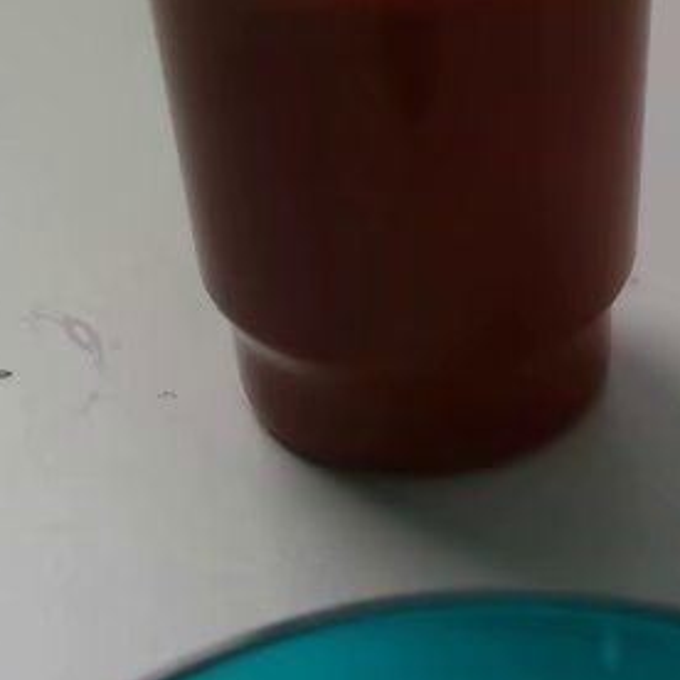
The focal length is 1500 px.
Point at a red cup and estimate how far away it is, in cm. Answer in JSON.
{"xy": [397, 161], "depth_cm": 21.3}
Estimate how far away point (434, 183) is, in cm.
21.7
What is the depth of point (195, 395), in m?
0.278
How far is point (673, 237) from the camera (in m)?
0.320
